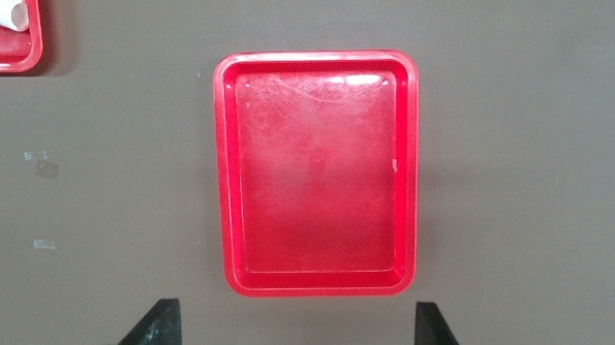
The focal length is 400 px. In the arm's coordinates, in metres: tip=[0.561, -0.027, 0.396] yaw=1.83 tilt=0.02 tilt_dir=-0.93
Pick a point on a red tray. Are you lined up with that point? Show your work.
Red tray: pixel (317, 127)
Spot straight below the gripper: (323, 172)
Error right in the picture: about -0.007 m
Error up in the picture: about 0.063 m
Picture right, in the arm's axes = (cos(yaw), sin(yaw)) = (cos(1.83), sin(1.83)) = (-0.256, 0.967)
Picture up, in the arm's axes = (-sin(yaw), cos(yaw)) = (-0.967, -0.256)
Move = error right * picture right + error up * picture up = -0.007 * (-0.256, 0.967) + 0.063 * (-0.967, -0.256) = (-0.059, -0.023) m
New position = tip + move = (0.561, -0.027) + (-0.059, -0.023) = (0.502, -0.050) m
Length of the move = sqrt((-0.059)^2 + (-0.023)^2) = 0.063 m
Lined up (within 0.02 m)? 0.063 >= 0.02, so no
